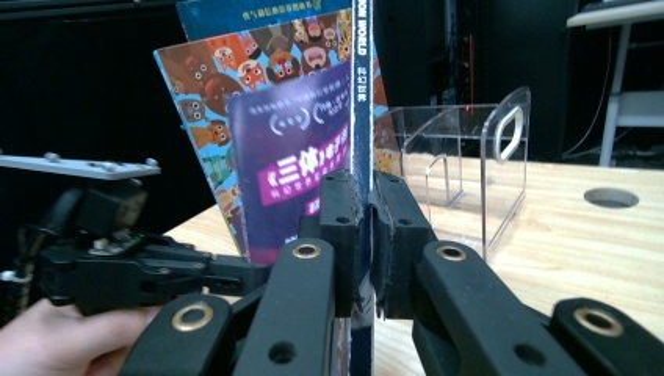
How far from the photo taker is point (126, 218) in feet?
0.759

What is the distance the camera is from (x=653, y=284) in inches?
10.95

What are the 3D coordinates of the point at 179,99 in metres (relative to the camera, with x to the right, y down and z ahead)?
(-0.147, -0.085, 0.329)

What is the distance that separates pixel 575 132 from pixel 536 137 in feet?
0.569

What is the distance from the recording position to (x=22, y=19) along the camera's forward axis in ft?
2.525

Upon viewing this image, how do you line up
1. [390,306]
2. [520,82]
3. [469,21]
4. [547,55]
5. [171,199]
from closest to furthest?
1. [390,306]
2. [171,199]
3. [547,55]
4. [520,82]
5. [469,21]

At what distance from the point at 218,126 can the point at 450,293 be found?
13.17 inches

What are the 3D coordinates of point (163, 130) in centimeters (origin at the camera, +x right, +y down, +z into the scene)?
(-51.1, -17.3, 103.5)

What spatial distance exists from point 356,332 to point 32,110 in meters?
1.033

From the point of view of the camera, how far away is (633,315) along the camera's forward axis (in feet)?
0.843

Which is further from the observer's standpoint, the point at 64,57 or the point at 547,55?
the point at 547,55

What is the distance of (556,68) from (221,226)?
1.510 meters

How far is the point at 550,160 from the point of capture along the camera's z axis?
5.061 ft

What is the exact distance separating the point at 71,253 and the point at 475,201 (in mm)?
423

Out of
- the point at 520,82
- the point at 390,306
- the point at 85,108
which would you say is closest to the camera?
the point at 390,306

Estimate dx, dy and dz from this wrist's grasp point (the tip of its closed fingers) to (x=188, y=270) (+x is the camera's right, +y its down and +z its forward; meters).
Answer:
(-0.098, 0.045, 0.101)

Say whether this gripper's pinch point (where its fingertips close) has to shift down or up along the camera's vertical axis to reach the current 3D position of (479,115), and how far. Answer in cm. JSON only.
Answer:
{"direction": "up", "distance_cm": 9.3}

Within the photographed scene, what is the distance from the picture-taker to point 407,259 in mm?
80

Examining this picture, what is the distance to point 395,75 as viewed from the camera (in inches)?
62.83

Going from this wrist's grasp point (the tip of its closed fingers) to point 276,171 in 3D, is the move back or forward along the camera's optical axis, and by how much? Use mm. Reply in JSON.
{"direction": "forward", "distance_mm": 68}

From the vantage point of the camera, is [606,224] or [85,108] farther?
[85,108]

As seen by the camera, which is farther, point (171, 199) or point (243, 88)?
point (171, 199)

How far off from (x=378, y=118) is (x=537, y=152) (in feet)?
4.822

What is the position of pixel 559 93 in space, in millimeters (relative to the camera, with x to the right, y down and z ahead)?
(935, -386, 1380)

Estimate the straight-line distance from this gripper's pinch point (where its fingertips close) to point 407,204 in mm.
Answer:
26

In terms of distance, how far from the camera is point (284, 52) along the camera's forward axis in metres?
0.384

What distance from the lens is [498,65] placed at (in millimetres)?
1741
